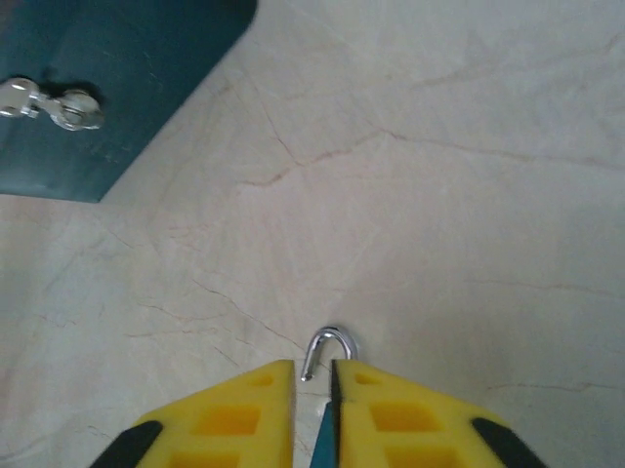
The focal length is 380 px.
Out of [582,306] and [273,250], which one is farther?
[273,250]

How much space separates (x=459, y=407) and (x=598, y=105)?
0.258 feet

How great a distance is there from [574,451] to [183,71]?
193mm

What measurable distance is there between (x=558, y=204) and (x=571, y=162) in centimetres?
1.1

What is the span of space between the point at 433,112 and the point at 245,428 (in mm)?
99

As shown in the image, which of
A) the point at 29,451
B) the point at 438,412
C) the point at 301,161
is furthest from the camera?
the point at 29,451

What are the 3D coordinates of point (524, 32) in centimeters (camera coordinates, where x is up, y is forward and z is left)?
(5.4, 10.1, -5.8)

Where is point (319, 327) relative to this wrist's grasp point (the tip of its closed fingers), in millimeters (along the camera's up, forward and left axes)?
(2, 44, -3)

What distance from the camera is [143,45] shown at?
153 millimetres

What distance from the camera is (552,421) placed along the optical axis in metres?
0.094

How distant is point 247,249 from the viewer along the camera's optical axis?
0.526ft

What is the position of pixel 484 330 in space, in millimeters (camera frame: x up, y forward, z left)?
(-26, 104, -48)

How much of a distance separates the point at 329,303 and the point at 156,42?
12.5 centimetres

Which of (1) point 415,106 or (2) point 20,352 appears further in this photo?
(2) point 20,352

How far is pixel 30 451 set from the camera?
0.964 ft

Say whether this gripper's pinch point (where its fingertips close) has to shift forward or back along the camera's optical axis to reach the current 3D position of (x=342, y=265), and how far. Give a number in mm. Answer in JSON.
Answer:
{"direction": "forward", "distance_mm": 40}

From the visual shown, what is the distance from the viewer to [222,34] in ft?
0.535

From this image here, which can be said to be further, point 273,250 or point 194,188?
point 194,188

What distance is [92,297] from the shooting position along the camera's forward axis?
0.798ft

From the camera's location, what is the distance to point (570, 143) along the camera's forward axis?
0.094m

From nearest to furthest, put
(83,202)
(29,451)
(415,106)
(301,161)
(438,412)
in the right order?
(438,412) → (415,106) → (301,161) → (83,202) → (29,451)

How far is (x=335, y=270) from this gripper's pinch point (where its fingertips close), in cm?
4.8

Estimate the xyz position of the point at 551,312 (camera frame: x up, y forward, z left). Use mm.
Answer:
(-19, 95, -61)

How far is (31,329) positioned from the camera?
0.997 feet

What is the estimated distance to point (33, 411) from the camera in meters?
0.294

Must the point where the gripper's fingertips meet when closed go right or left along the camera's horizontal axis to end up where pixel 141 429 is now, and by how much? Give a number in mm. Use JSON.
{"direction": "left", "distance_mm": 29}

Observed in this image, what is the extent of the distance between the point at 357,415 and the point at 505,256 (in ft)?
0.205
